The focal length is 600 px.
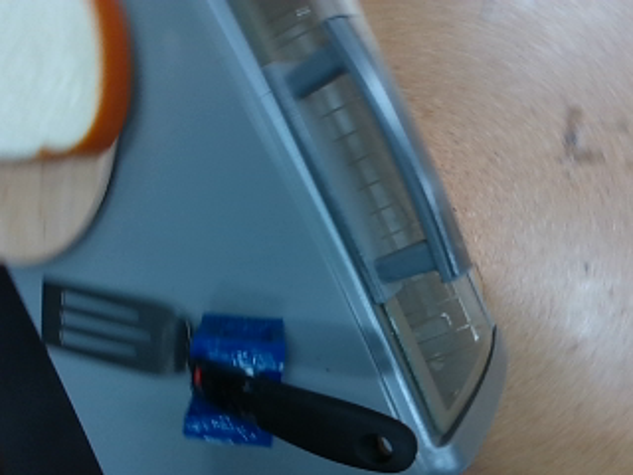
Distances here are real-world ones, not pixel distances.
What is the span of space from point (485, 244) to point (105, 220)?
32.3cm

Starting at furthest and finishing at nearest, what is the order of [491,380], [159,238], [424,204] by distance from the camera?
[491,380], [159,238], [424,204]

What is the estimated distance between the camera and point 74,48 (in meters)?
0.274

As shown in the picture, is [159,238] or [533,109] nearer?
[159,238]

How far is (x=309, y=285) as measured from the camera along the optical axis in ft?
0.990

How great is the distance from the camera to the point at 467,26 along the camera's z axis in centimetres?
50.1

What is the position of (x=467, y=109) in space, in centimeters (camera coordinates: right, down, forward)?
(11.8, -10.6, 51.0)

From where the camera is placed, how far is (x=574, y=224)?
50.1 centimetres

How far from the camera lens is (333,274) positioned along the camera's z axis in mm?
299

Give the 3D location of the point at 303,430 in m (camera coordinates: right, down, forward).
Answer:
(-0.009, 0.079, 0.248)

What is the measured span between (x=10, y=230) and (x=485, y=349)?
0.953 ft

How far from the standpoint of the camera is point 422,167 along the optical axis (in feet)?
0.896

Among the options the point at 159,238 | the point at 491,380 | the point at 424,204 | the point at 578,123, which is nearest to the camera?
the point at 424,204

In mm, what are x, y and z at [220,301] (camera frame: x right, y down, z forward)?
(-55, 34, 314)

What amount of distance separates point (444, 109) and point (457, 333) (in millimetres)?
205

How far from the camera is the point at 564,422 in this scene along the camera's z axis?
52.3 cm

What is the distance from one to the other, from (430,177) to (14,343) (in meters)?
0.412

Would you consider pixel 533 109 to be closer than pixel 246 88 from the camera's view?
No

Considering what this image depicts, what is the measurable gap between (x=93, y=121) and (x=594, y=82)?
1.265ft

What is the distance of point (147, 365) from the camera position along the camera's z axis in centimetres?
32.5

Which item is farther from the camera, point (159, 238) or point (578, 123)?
point (578, 123)

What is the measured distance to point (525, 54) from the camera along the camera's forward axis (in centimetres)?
49.3

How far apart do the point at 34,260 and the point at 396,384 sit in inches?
7.86
